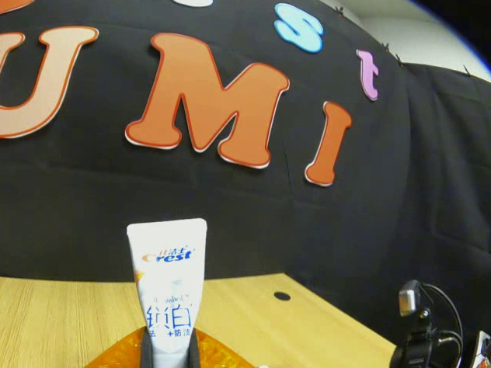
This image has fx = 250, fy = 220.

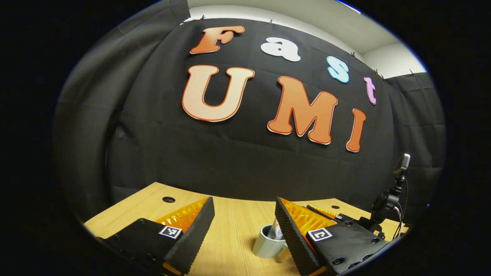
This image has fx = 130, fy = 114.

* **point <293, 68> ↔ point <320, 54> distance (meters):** 0.336
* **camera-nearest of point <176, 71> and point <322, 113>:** point <176, 71>
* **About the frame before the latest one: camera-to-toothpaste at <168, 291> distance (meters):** 0.102
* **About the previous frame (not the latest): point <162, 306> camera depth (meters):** 0.101
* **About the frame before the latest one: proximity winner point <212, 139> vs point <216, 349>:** point <216, 349>
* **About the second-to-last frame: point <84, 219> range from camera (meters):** 0.464
